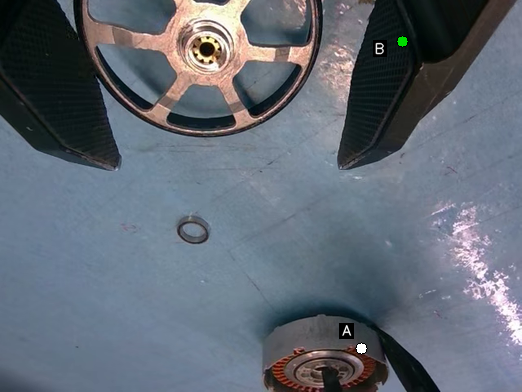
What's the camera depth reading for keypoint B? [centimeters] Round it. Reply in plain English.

Maybe 6 cm.

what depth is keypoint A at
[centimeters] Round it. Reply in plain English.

About 23 cm from the camera.

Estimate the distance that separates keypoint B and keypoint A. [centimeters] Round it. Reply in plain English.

About 22 cm.

